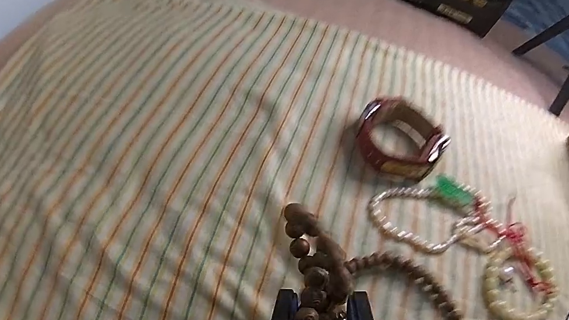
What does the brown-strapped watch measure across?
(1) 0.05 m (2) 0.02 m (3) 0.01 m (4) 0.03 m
1
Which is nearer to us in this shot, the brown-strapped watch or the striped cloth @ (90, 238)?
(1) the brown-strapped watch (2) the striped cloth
2
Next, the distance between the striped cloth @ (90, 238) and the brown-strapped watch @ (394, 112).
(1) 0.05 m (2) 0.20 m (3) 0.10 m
2
